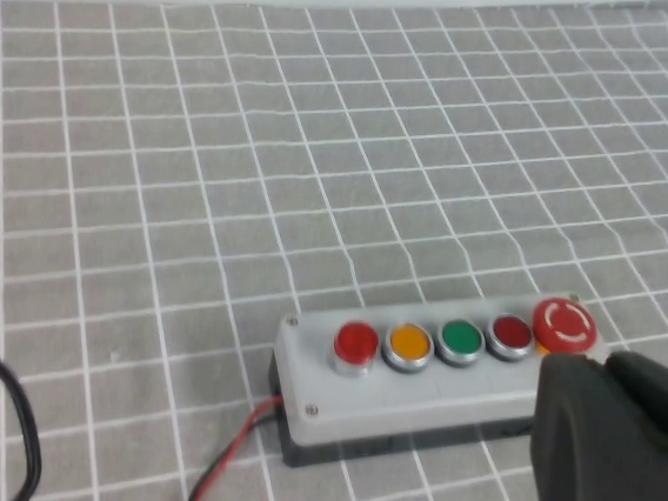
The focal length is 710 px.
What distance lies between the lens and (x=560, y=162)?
2.209ft

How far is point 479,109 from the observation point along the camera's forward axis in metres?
0.704

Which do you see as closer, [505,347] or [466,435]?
[505,347]

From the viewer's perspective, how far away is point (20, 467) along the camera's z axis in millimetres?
404

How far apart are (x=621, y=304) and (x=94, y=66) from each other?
0.492m

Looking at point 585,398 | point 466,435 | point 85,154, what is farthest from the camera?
point 85,154

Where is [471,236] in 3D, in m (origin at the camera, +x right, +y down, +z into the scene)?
(0.113, -0.011, 0.590)

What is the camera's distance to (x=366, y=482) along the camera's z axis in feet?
1.434

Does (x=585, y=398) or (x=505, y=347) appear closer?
(x=585, y=398)

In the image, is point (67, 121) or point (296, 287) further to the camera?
point (67, 121)

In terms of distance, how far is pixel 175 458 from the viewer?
1.391 feet

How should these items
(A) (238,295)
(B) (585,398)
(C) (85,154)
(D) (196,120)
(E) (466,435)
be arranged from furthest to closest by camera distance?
(D) (196,120) → (C) (85,154) → (A) (238,295) → (E) (466,435) → (B) (585,398)

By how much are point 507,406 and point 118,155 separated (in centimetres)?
35.8

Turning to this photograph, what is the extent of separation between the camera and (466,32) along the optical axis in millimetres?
791

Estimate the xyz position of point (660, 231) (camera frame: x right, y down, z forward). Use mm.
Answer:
(286, -17, 635)

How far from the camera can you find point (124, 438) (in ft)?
1.397

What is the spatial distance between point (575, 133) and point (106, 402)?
0.507 meters

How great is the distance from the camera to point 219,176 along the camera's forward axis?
22.88 inches

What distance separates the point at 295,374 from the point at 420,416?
0.076m

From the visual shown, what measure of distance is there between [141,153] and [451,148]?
27.6cm

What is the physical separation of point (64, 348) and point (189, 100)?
0.882 feet

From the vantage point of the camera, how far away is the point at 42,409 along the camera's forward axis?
16.84 inches

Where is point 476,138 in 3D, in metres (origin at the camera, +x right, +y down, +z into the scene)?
(0.134, -0.106, 0.675)
